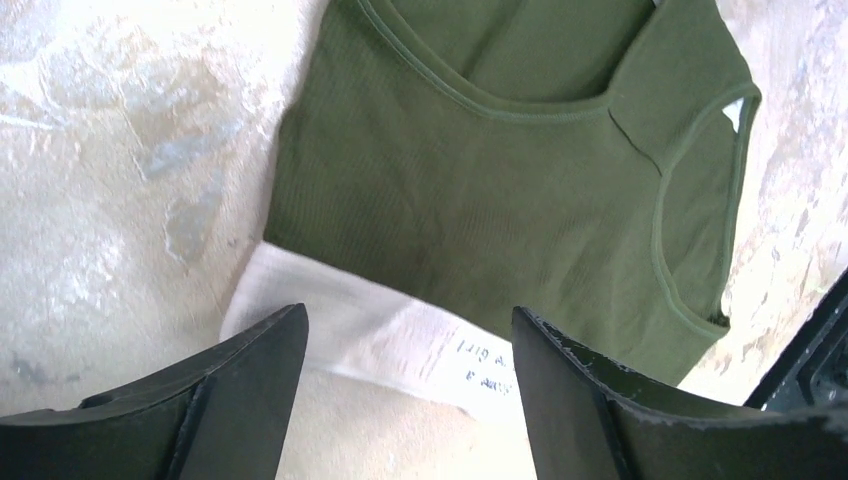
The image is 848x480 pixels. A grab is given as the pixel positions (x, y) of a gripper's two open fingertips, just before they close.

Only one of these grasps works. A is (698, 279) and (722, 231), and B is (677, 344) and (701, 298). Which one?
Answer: B

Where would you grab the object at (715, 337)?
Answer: [[679, 344], [700, 298]]

